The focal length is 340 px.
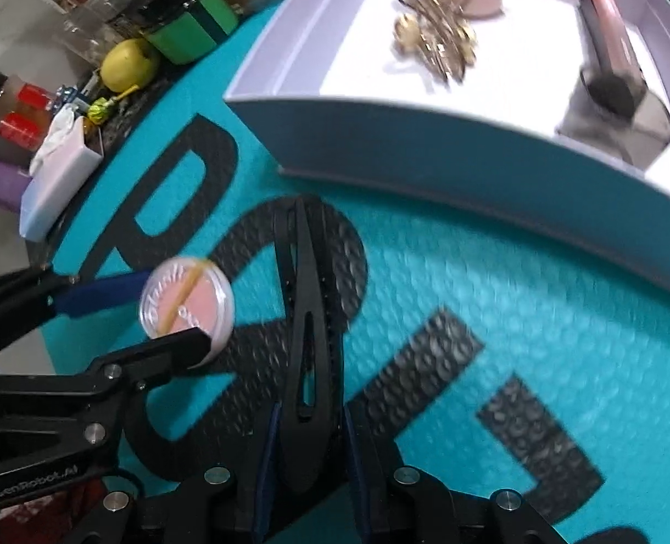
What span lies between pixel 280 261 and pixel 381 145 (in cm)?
6.3

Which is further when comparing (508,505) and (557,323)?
(557,323)

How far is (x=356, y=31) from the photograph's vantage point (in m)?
0.177

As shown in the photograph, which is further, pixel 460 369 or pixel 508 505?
pixel 460 369

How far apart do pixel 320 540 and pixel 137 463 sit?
0.117 m

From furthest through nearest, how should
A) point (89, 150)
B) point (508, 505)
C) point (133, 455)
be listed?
point (89, 150) → point (133, 455) → point (508, 505)

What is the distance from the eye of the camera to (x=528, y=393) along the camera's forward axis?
11.0 centimetres

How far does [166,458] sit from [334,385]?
0.111 metres

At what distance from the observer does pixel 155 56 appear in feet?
0.744

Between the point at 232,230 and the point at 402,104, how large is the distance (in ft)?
0.356

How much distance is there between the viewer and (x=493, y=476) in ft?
0.344

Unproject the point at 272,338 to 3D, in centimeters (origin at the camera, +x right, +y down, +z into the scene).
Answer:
(-2.8, 2.9, 14.6)

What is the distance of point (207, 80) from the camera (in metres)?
0.213

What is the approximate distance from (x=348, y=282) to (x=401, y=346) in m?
0.034

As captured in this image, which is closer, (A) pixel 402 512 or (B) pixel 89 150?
(A) pixel 402 512

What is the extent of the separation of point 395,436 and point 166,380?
0.093 metres

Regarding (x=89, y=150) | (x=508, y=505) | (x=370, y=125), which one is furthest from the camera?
(x=89, y=150)

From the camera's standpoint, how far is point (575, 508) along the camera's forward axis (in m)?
0.088

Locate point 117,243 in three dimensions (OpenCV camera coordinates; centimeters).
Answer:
(-14.5, -2.4, 19.5)

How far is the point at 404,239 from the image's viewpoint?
0.458ft

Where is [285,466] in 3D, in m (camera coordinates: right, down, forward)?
(-0.016, 0.065, 0.100)

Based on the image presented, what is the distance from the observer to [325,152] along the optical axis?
0.134 m

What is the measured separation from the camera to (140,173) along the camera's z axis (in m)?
0.207
